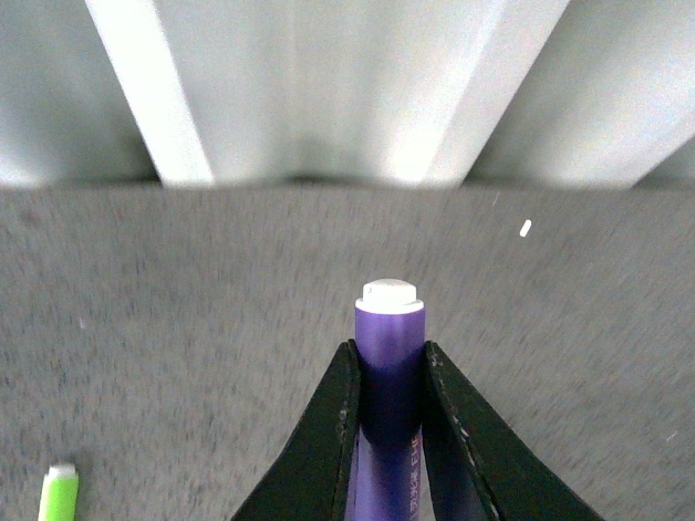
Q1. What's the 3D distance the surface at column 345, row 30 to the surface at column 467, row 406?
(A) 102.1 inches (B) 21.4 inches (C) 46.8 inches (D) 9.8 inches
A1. (D) 9.8 inches

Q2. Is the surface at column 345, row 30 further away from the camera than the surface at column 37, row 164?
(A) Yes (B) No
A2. (B) No

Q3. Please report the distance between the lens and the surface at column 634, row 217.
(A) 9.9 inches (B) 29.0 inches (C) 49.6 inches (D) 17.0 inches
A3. (D) 17.0 inches

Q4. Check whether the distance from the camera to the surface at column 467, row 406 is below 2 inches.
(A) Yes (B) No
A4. (B) No

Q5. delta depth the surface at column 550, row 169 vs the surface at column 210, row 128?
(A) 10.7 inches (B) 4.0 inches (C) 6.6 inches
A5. (B) 4.0 inches

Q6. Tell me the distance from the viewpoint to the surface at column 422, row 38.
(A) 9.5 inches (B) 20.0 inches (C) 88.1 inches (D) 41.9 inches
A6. (A) 9.5 inches

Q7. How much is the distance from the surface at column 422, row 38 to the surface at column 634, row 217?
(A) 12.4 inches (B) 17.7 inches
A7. (A) 12.4 inches

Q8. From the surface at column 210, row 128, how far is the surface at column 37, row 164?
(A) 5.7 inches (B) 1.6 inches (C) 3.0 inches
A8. (A) 5.7 inches

